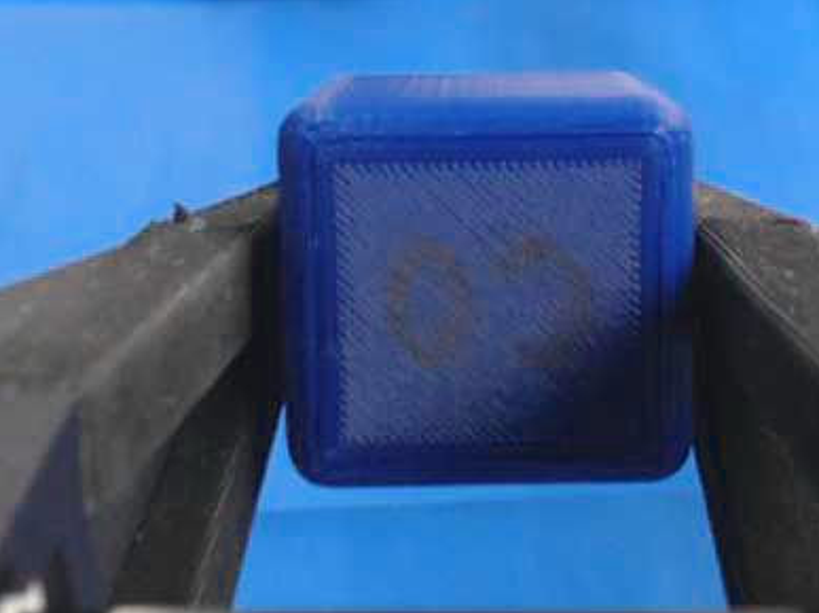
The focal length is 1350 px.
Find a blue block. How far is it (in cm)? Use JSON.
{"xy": [492, 229], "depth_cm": 13.0}
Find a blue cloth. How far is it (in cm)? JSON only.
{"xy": [34, 81], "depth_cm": 56.8}
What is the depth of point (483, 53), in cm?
59.4
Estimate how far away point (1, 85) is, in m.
0.566
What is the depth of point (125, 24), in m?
0.594
